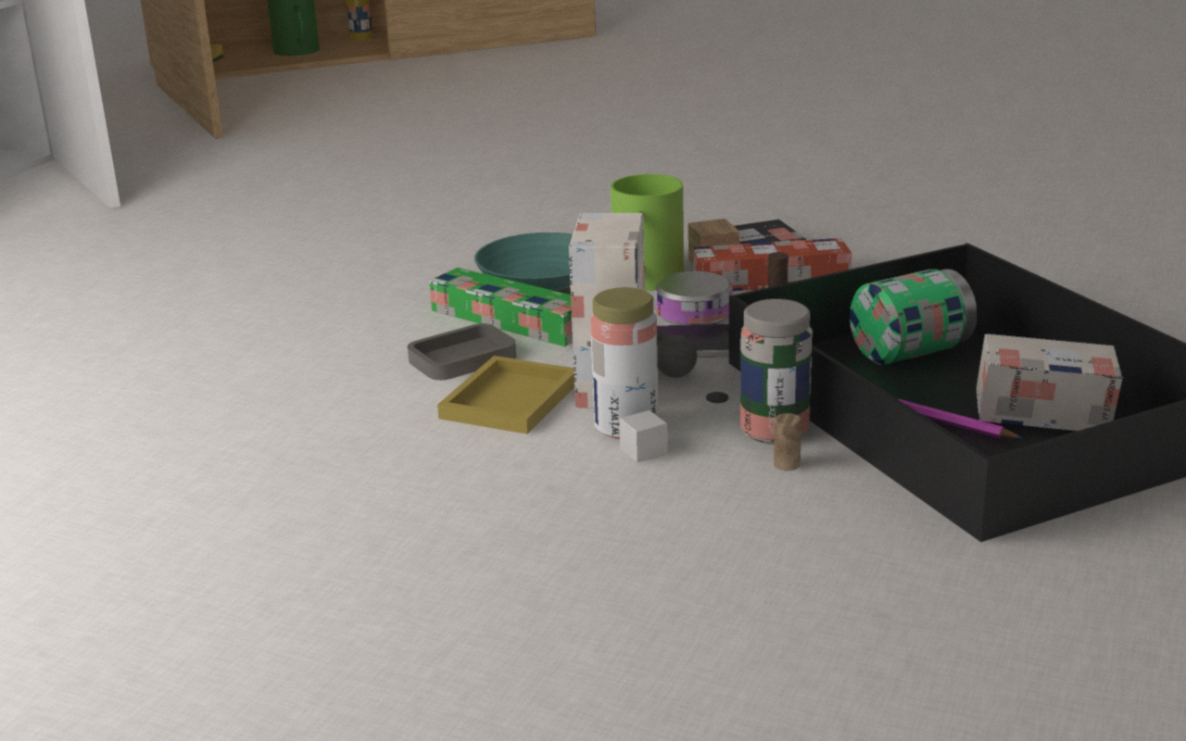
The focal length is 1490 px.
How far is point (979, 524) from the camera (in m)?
1.196
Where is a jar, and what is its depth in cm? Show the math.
Location: (623, 357)
Edge pixels: (622, 287), (625, 416)
Size in the image = √((625 − 622)² + (416 − 287)²) = 129 px
Actual size ≈ 11.8 cm
Distance from the camera = focal length × actual size / size in the image = 1490 × 11.8 / 129 = 136.3 cm
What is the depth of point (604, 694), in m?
1.037
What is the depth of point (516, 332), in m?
1.616
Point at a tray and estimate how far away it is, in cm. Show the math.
Location: (460, 351)
Edge pixels: (412, 365), (511, 337)
Size in the image = √((511 − 412)² + (365 − 337)²) = 103 px
Actual size ≈ 11.0 cm
Distance from the camera = focal length × actual size / size in the image = 1490 × 11.0 / 103 = 159.1 cm
